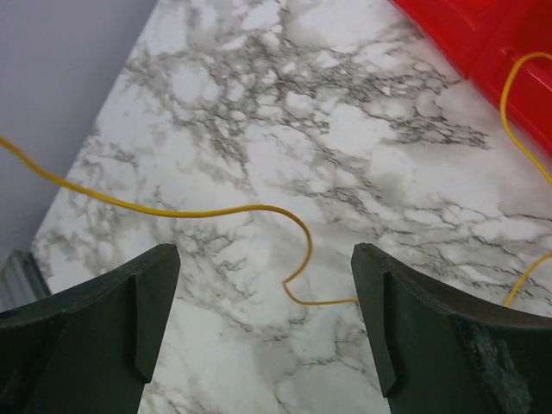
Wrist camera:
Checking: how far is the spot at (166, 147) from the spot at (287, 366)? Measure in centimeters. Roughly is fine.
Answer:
Approx. 30 cm
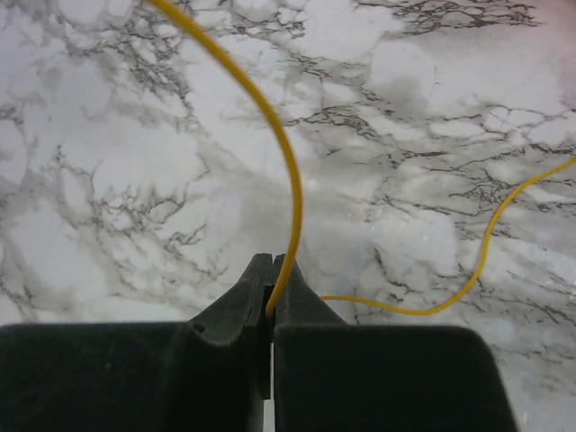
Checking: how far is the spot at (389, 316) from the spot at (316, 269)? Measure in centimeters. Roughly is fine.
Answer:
Approx. 4 cm
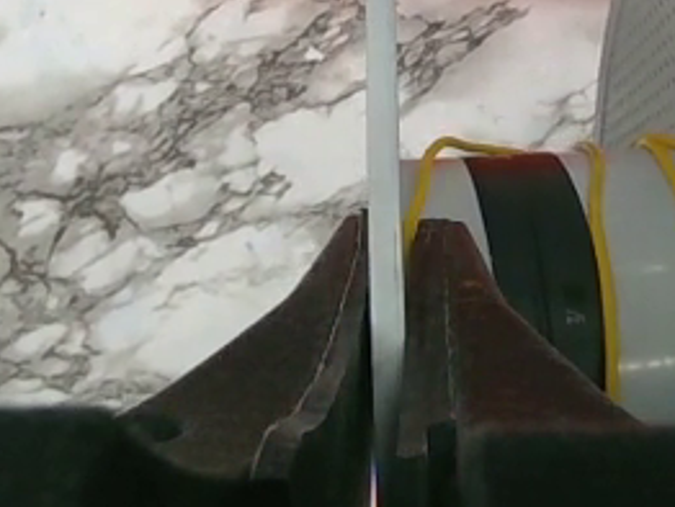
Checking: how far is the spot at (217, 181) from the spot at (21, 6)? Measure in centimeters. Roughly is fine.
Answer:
Approx. 13 cm
